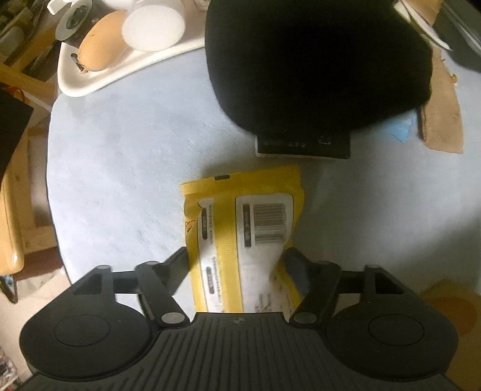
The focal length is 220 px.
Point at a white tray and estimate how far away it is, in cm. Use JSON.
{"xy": [74, 83], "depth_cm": 14.8}
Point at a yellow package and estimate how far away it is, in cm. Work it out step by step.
Location: (241, 217)
Opposite edges: (187, 249), (288, 240)
Size in pixels = sqrt((288 - 187)^2 + (249 - 240)^2) = 101 px
Real size: about 5.8 cm
Depth = focal length * real size / size in pixels = 220 * 5.8 / 101 = 12.6 cm
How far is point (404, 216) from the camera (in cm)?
16.7
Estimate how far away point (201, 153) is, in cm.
16.7
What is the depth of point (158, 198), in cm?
17.1
